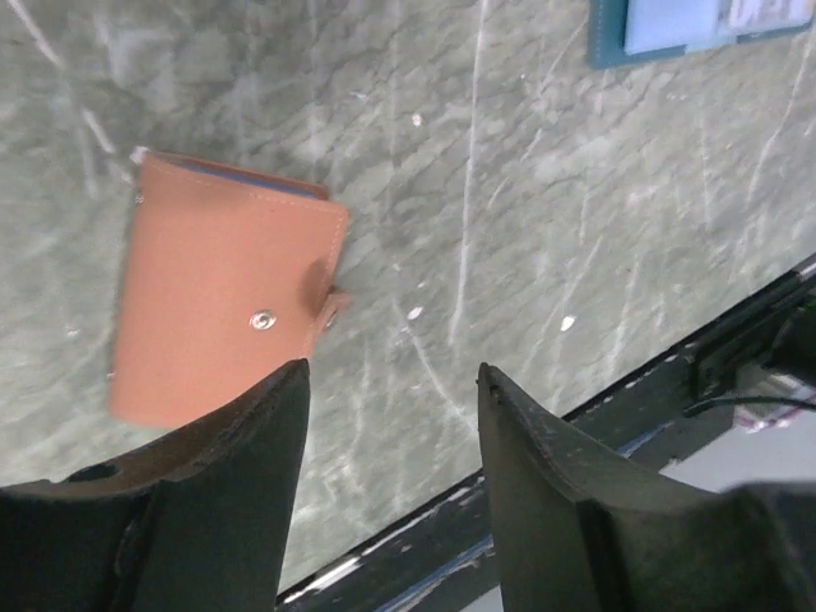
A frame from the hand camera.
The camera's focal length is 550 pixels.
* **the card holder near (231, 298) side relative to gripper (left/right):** Left.
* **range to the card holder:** 21 centimeters.
